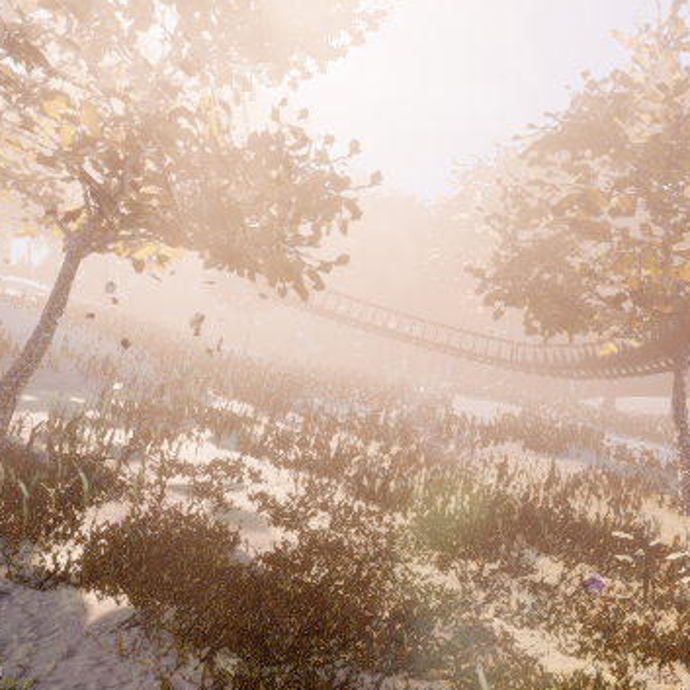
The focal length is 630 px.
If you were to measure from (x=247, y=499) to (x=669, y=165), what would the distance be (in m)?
17.7

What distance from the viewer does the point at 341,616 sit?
11.2 m

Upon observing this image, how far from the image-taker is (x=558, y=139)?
23.9m

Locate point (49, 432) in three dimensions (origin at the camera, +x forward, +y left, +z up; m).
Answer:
(17.36, 7.55, -2.25)

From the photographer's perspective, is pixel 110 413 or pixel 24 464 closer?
pixel 24 464

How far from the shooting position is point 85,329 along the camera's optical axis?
40084mm

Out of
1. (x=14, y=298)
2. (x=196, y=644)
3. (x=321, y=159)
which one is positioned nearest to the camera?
(x=196, y=644)

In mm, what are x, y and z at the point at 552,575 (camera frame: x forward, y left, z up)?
(16043, -5481, -6007)

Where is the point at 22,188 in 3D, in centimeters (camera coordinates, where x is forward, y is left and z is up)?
(1701, 817, 407)

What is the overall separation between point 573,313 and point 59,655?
20.4 m

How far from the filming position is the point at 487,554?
1564 cm

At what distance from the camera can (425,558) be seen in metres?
15.3

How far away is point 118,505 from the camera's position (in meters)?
15.0

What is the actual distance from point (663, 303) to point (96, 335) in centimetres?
2988

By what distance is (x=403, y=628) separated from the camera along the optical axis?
10421mm

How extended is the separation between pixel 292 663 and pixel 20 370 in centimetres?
1100

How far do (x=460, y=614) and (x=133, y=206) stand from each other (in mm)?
11572

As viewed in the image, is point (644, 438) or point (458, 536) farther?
point (644, 438)

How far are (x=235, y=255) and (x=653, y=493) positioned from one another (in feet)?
73.2

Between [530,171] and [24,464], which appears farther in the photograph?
[530,171]

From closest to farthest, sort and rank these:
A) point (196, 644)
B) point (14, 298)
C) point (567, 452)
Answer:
point (196, 644), point (567, 452), point (14, 298)

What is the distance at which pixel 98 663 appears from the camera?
876cm

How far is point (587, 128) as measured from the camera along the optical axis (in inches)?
913
